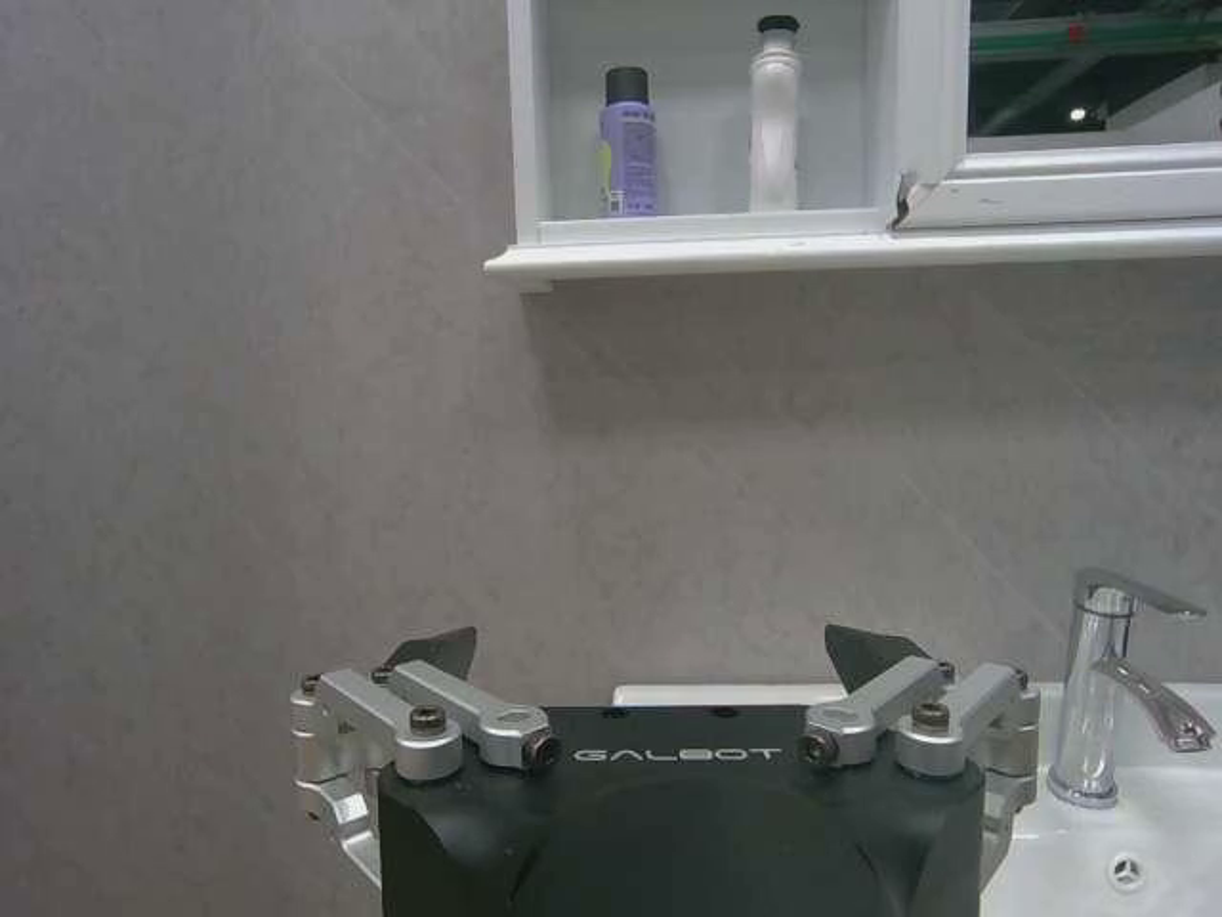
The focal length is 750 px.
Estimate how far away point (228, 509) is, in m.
0.696
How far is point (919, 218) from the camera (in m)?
0.513
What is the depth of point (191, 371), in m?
0.681
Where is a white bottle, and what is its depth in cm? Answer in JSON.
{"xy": [774, 117], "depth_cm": 54.6}
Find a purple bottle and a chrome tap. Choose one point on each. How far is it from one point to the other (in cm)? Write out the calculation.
Purple bottle: at (631, 146), depth ≈ 56.5 cm
Chrome tap: at (1110, 677), depth ≈ 55.9 cm
Difference in the image plane ≈ 53.9 cm
Depth difference = 56.5 - 55.9 = 0.6 cm
Distance = √(difference in the image plane² + depth difference²) = √(53.9² + 0.6²) = 53.9 cm
